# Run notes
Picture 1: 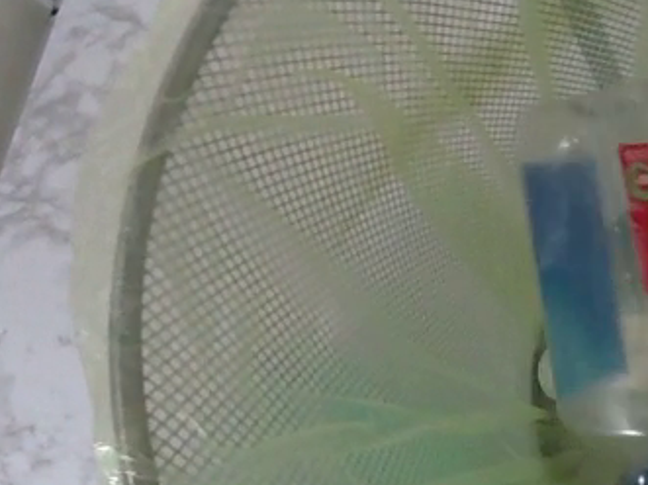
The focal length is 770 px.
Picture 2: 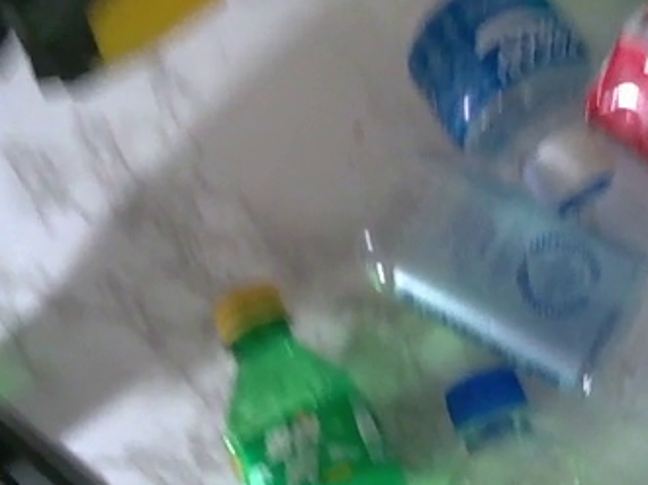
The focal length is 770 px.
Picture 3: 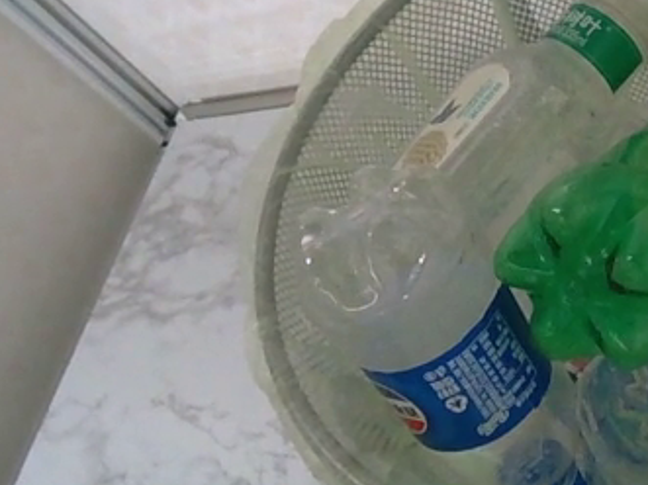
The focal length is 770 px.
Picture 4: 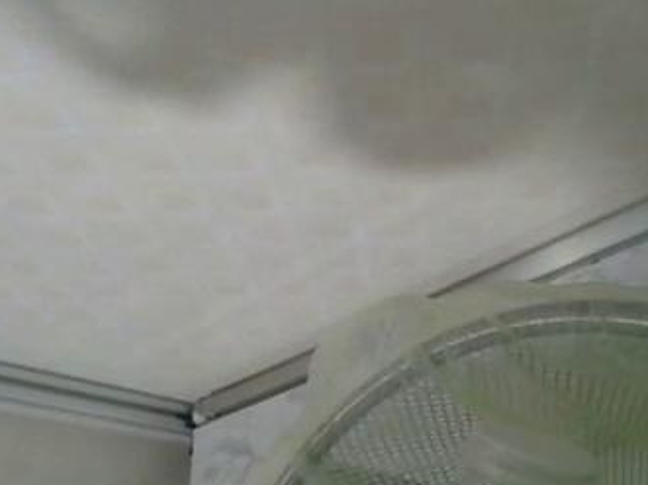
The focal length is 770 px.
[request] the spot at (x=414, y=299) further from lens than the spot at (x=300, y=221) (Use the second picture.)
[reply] no
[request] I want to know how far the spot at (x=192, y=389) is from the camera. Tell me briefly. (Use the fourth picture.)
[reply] About 88 cm.
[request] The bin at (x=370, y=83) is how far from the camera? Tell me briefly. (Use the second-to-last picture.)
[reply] Depth: 33 cm.
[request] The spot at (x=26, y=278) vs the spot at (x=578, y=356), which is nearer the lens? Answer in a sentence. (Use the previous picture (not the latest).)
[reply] The spot at (x=578, y=356) is closest.
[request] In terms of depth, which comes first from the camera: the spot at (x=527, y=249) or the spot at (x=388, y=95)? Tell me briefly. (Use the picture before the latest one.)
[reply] Closer: the spot at (x=527, y=249)
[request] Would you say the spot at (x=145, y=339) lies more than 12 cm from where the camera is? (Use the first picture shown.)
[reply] yes
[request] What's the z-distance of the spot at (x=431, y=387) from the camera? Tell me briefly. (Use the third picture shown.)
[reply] About 24 cm.
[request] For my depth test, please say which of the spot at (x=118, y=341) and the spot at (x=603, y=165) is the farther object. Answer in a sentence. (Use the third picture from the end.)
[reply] My answer is the spot at (x=118, y=341).
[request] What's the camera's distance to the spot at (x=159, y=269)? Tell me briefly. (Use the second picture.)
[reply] Roughly 40 cm from the viewpoint.
